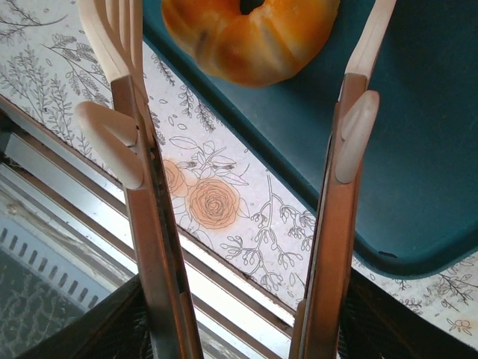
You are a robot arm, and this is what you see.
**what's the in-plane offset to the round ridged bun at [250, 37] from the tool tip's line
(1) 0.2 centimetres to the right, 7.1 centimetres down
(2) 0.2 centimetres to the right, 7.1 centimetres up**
2

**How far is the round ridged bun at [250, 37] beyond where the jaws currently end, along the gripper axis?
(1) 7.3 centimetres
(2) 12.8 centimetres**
1

